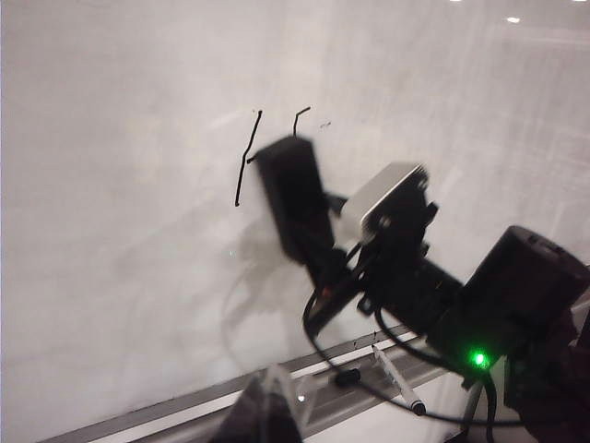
A hand reaching in from which edge of the photo is more likely to knock the whiteboard near (111, 231), left or right?
Left
Of two statements, 'the pale rail near (186, 412) is left of the centre' and 'the pale rail near (186, 412) is right of the centre', which is false, the first or the second?
The second
